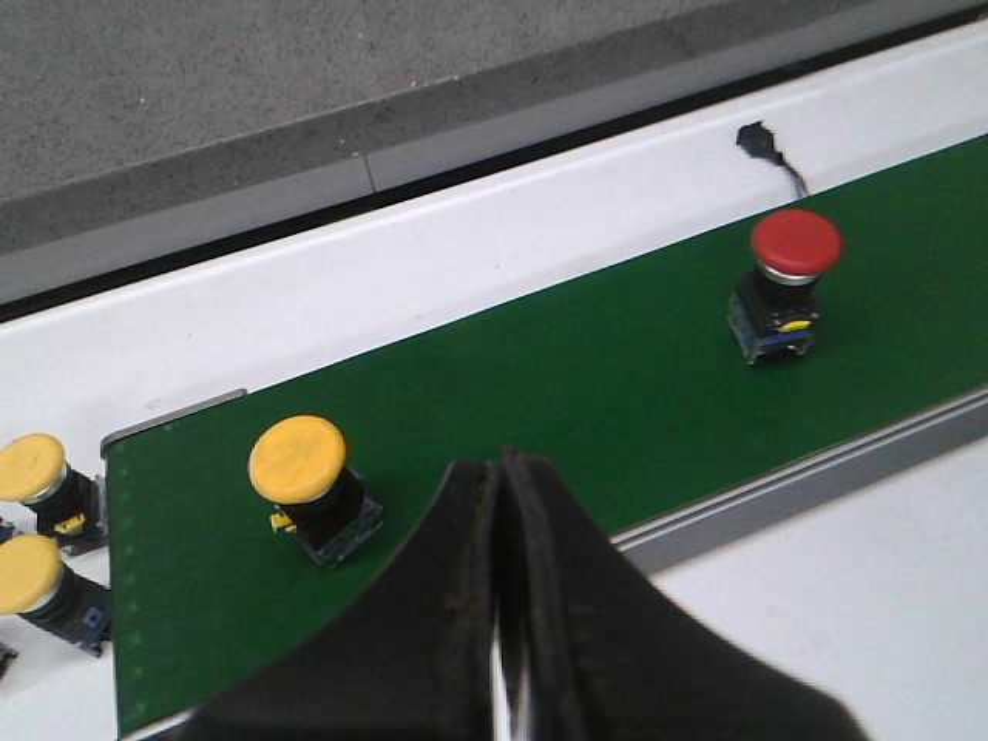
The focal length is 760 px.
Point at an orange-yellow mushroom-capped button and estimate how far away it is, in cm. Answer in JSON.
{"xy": [28, 556], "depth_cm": 35.8}
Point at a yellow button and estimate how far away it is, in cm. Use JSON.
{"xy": [300, 456], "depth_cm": 30.6}
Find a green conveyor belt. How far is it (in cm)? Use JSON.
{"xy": [612, 371], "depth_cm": 39.8}
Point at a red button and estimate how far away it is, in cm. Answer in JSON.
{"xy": [797, 243], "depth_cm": 34.4}
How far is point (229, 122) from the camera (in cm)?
51.7
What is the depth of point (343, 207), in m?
0.591
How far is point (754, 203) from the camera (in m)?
0.556
